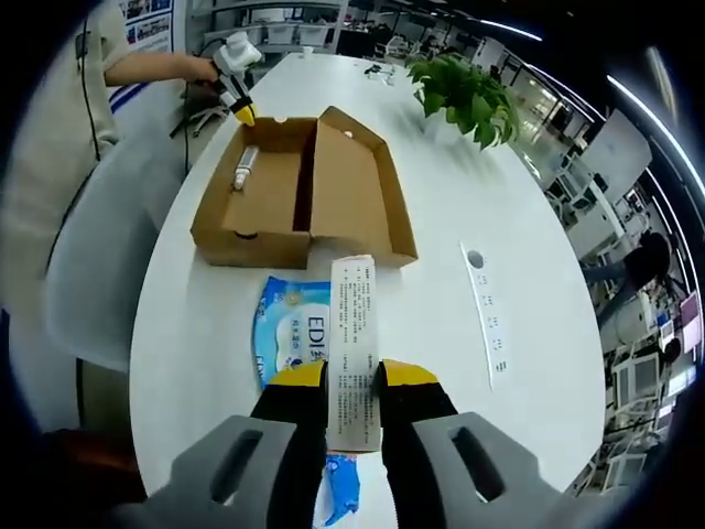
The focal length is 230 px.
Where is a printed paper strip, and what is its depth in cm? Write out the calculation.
Position in the image: (353, 331)
Edge pixels: (329, 354), (378, 354)
Span in the image = 378 - 329 = 49 px
True span: about 2.6 cm
Distance from the camera = focal length * true span / span in the image = 230 * 2.6 / 49 = 12.2 cm
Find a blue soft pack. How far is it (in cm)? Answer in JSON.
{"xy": [295, 342], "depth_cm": 24.8}
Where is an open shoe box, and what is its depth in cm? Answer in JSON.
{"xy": [296, 189], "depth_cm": 40.6}
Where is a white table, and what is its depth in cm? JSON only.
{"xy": [441, 277], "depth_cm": 37.7}
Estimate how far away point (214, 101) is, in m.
1.631
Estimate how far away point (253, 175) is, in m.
0.404
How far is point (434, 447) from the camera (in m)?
0.044
